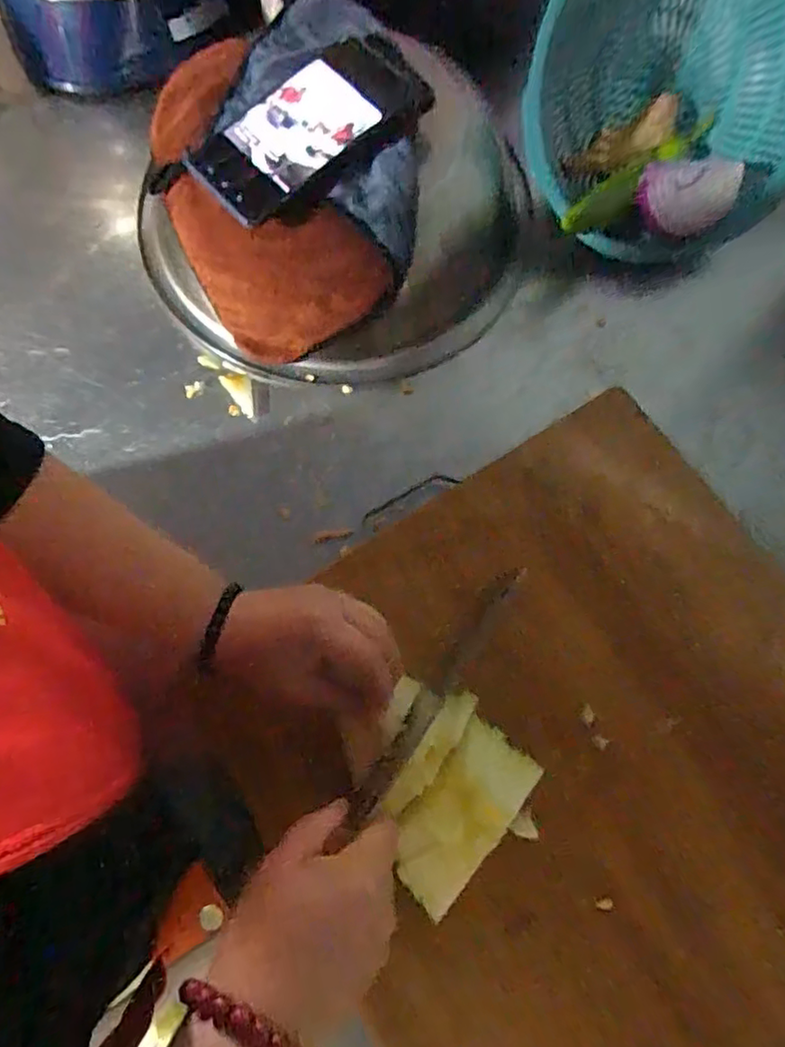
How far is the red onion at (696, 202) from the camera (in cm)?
53.7
